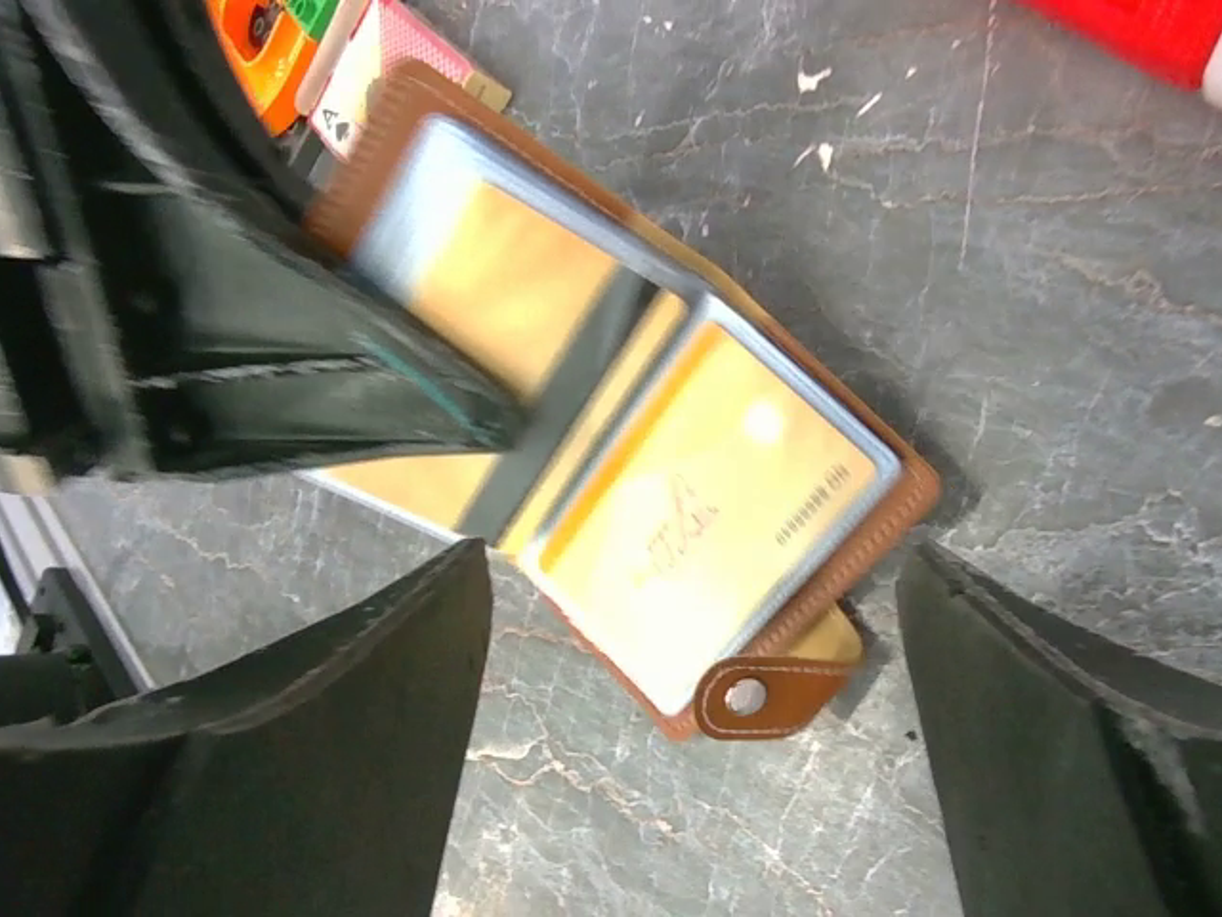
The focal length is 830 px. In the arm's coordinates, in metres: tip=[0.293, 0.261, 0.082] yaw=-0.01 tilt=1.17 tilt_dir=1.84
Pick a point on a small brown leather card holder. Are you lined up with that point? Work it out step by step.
Small brown leather card holder: at (764, 688)
Spot straight below the gripper: (815, 570)
Gap right in the image ≈ -0.010 m
Gap up in the image ≈ -0.026 m
Image right, in the arm's axes = (cos(yaw), sin(yaw)) = (cos(-0.01), sin(-0.01)) = (1.000, -0.010)
Image up, in the arm's axes = (-sin(yaw), cos(yaw)) = (0.010, 1.000)
Move = gap right × image right + gap up × image up = -0.010 × (1.000, -0.010) + (-0.026) × (0.010, 1.000) = (-0.010, -0.026) m
Target = tip + move = (0.293, 0.261) + (-0.010, -0.026) = (0.283, 0.235) m
Length of the move = √((-0.010)² + (-0.026)²) = 0.028 m
Lined up (within 0.02 m)? 0.028 ≥ 0.02, so no
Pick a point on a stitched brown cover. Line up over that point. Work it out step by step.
Stitched brown cover: at (417, 96)
Spot straight below the gripper: (815, 570)
Gap right in the image ≈ -0.046 m
Gap up in the image ≈ 0.092 m
Image right, in the arm's axes = (cos(yaw), sin(yaw)) = (cos(-0.01), sin(-0.01)) = (1.000, -0.010)
Image up, in the arm's axes = (-sin(yaw), cos(yaw)) = (0.010, 1.000)
Move = gap right × image right + gap up × image up = -0.046 × (1.000, -0.010) + 0.092 × (0.010, 1.000) = (-0.045, 0.092) m
Target = tip + move = (0.293, 0.261) + (-0.045, 0.092) = (0.248, 0.353) m
Length of the move = √((-0.045)² + 0.092²) = 0.102 m
Lined up before moving (within 0.02 m)? 0.102 ≥ 0.02, so no
